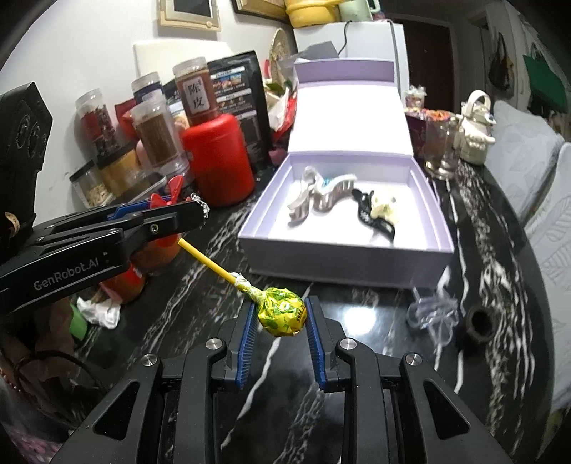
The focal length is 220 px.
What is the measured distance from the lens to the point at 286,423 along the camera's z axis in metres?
0.14

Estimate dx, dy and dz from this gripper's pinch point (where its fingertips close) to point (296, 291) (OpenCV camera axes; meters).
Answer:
(0.016, 0.015, 0.106)

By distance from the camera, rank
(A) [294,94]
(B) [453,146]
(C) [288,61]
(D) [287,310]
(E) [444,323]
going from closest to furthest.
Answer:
(D) [287,310] → (E) [444,323] → (B) [453,146] → (A) [294,94] → (C) [288,61]

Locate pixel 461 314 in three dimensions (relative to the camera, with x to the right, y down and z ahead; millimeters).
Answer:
(191, 75, 164)

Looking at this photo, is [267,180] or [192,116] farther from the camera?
[267,180]

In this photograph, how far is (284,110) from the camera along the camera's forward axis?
15.95 inches

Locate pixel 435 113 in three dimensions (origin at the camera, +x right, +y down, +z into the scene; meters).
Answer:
(0.377, -0.318, 0.368)

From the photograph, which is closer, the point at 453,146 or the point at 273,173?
the point at 453,146

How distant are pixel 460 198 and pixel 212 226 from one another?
0.45 m

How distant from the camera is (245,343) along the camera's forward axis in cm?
7.9

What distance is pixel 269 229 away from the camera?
0.31m

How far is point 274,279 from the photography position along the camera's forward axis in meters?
0.25

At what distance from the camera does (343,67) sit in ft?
1.16

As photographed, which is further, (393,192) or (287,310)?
(393,192)

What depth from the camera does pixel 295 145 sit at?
0.37m

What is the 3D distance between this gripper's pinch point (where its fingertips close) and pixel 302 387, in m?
0.09

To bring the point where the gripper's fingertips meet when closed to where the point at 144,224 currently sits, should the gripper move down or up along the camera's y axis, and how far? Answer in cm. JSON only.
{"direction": "up", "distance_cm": 4.7}

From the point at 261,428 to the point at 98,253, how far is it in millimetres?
176

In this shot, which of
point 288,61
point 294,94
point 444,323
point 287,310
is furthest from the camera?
point 288,61

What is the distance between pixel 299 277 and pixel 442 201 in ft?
0.92

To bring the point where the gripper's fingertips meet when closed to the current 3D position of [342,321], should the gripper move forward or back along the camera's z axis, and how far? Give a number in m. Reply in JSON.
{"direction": "forward", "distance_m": 0.070}

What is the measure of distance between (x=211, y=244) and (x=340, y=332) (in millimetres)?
269

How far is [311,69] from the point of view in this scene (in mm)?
374

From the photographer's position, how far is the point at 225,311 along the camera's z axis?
0.23 m

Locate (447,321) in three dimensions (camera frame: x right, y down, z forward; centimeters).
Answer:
(16.9, 7.8, 16.6)

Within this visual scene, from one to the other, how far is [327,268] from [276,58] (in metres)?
0.67

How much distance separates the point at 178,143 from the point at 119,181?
0.15m
